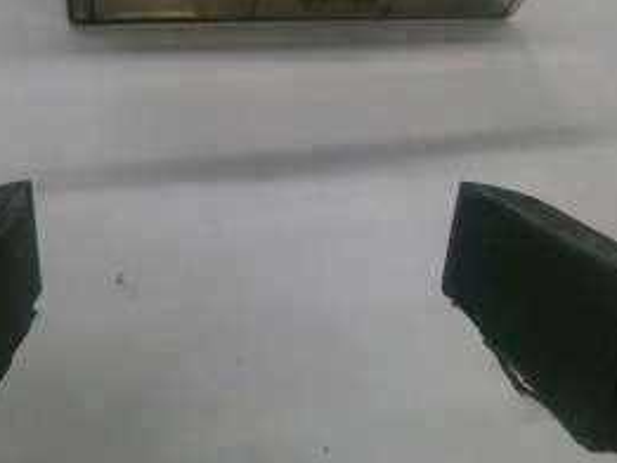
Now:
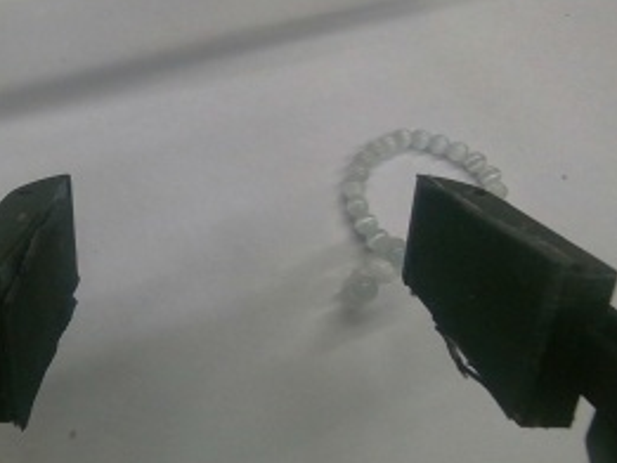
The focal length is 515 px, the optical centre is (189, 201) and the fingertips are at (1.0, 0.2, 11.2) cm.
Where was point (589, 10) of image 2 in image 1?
out of view
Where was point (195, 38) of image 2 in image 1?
[395, 137]
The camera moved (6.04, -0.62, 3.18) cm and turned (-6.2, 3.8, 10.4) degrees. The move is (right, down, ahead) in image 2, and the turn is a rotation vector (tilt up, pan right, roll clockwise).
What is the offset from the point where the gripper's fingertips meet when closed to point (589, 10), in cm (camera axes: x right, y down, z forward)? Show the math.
Same point in image 1: out of view, so can't triangulate
Depth by eye: about 20.8 cm
Right of the camera: about 16.4 cm
Down from the camera: about -7.8 cm
Offset = (right, down, depth) - fingertips = (16.4, -7.8, 20.8) - (1.0, 0.2, 11.2) = (15.4, -8.0, 9.6) cm
Between the fingers? no
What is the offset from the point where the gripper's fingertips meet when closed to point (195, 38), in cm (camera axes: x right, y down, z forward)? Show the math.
Same point in image 1: (395, 137)
Lens distortion: small
Without the rotation = (395, 137) rotated by (6.2, -3.8, -10.4) degrees = (341, 48)
Shift in x = 341 - 195 = 146 px
Pixels from centre = 341 - 189 = 152 px
Depth = (focal length * move right - pixels from centre * move ahead) / shift = (515 * 6.04 - 152 * 3.18) / 146 = (3110.6 - 483.36) / 146 = 2627.24 / 146 = 18.0 cm
Right of the camera = (x - centre x) * depth / focal length = (195 - 189) * 18.0 / 515 = 0.2 cm
Down from the camera = (y - centre y) * depth / focal length = (38 - 201) * 18.0 / 515 = -5.7 cm
Offset = (right, down, depth) - fingertips = (0.2, -5.7, 18.0) - (1.0, 0.2, 11.2) = (-0.8, -5.9, 6.8) cm
Between the fingers? no
